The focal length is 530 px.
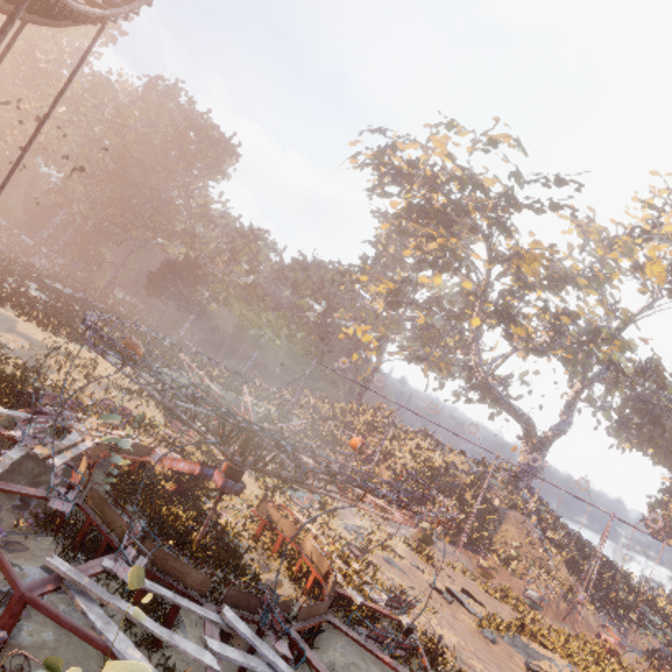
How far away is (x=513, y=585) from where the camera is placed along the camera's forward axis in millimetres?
34317

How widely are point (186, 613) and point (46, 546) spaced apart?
3.26m

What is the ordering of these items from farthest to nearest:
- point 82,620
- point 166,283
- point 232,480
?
point 166,283 → point 232,480 → point 82,620

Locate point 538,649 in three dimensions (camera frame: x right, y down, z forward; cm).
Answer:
(742, 1155, 2267)

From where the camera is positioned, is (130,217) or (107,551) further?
(130,217)

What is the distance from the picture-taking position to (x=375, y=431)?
46.1 metres

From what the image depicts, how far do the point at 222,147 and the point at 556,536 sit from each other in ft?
174

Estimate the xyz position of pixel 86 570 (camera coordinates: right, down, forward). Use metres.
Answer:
(-4.18, 3.80, 8.93)

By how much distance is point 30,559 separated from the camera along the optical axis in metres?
9.74

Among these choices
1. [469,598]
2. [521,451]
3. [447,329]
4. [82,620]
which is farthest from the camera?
[447,329]

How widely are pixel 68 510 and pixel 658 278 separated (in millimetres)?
47671

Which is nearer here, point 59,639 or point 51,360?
point 59,639

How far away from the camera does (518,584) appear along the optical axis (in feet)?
113

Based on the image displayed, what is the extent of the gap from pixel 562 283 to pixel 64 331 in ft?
119

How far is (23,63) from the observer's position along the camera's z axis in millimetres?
53041

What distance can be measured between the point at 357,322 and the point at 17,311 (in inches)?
1867

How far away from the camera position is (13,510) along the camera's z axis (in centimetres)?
1185

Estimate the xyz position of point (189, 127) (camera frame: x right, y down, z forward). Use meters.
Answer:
(-19.29, -27.59, 64.22)

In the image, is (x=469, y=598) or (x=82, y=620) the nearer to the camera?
(x=82, y=620)

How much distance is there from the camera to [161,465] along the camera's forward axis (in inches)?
649

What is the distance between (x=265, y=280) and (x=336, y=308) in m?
10.6

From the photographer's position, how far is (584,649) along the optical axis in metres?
27.0

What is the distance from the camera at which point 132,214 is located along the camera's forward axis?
202 ft
